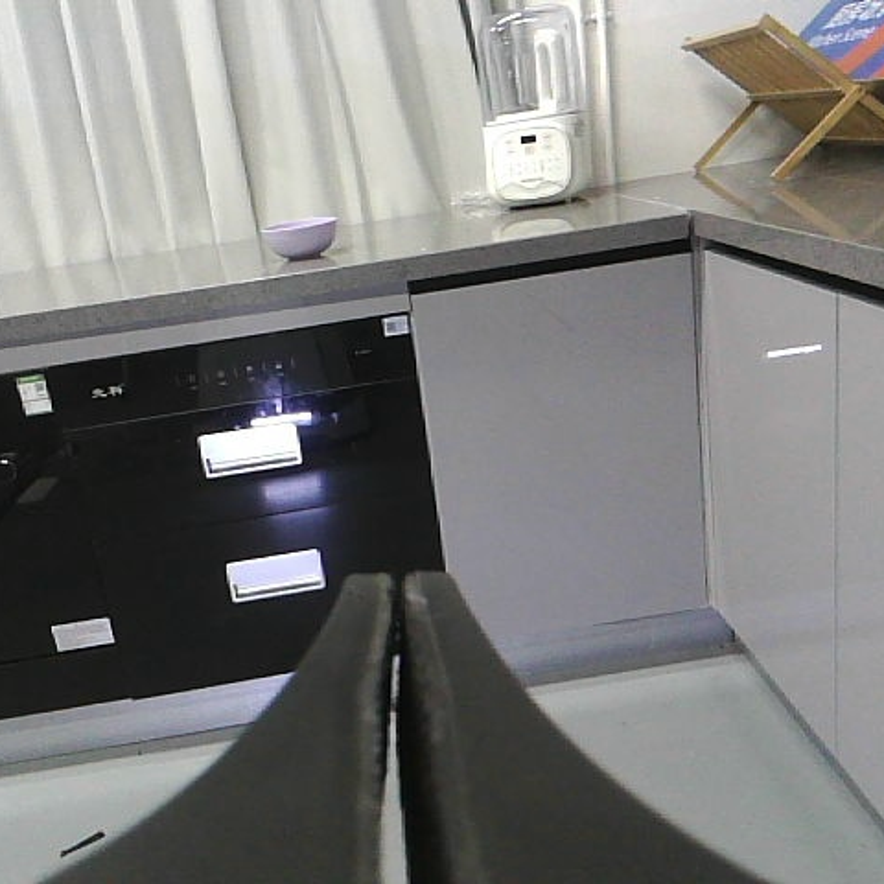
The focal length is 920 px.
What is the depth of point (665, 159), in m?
2.011
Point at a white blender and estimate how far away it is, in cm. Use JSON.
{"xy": [531, 46], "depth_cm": 185.8}
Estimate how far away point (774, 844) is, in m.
1.264
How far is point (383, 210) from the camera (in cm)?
203.1
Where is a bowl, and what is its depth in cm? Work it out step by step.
Pixel: (301, 238)
Edges: (267, 243), (335, 233)
Span in pixels = sqrt((335 - 267)^2 + (243 - 233)^2) = 69 px
True span ≈ 11.3 cm
Distance from the camera = focal length * true span / span in pixels = 920 * 11.3 / 69 = 150.7 cm
